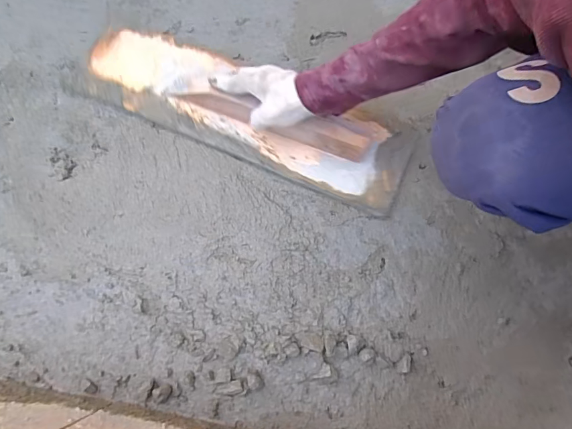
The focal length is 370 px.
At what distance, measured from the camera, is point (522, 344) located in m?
0.52

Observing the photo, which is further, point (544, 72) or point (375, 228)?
point (375, 228)

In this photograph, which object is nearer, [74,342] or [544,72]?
[544,72]

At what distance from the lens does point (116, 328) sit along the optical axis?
529 millimetres

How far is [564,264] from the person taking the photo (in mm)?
549

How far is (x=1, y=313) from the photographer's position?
0.54 m

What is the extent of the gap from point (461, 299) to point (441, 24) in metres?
0.36

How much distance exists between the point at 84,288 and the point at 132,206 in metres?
0.14

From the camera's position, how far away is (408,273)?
1.780 feet

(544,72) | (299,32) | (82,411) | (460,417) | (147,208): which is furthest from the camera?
(299,32)

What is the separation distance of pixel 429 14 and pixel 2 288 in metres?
0.67

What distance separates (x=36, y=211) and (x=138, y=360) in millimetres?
282

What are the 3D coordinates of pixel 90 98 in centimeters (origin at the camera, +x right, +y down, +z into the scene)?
(-33.0, -19.5, 62.8)

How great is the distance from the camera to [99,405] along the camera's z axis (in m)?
0.47

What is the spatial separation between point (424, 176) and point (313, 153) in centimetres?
17.6

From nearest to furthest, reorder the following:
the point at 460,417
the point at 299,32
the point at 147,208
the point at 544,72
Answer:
the point at 544,72 → the point at 460,417 → the point at 147,208 → the point at 299,32

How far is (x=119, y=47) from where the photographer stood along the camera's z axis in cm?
63.7

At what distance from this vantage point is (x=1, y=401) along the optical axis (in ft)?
1.43

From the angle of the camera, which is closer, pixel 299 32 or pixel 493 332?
pixel 493 332

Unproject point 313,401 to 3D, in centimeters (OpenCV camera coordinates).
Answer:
(3.6, 25.1, 49.9)

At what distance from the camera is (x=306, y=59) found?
2.107 feet

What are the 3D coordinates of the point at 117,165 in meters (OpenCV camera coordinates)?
(-0.270, -0.079, 0.598)

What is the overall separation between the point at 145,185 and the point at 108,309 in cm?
19.2
